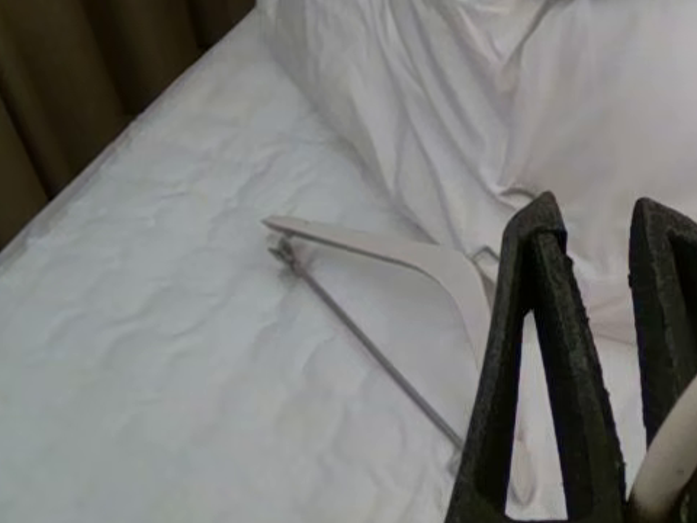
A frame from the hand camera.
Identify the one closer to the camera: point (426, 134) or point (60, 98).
point (426, 134)
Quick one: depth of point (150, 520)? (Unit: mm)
886
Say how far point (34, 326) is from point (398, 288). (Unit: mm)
379
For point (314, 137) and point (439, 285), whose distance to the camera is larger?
point (314, 137)
